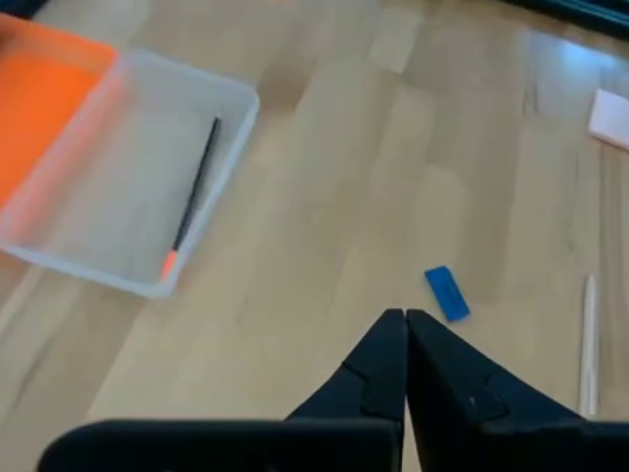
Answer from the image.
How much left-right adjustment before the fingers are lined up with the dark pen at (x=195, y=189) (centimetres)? Maybe 15.8 cm to the left.
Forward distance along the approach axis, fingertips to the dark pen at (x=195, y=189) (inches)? 11.8 in more.
